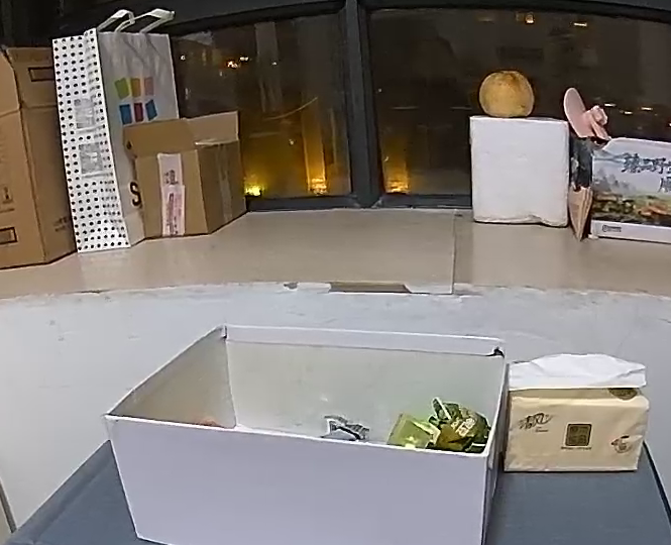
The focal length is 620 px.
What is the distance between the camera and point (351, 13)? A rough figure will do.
Looks like 1.14 m.

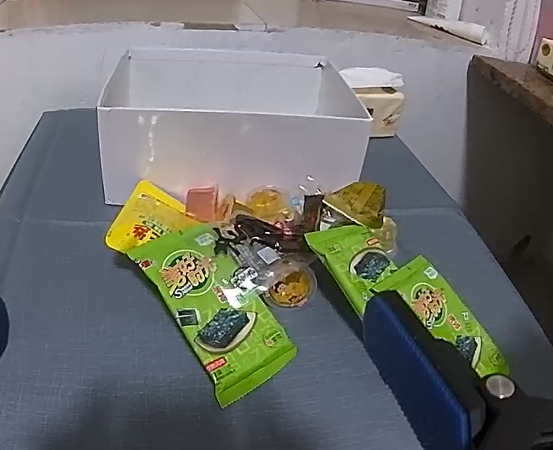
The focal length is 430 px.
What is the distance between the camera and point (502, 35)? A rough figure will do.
Looks like 0.81 m.

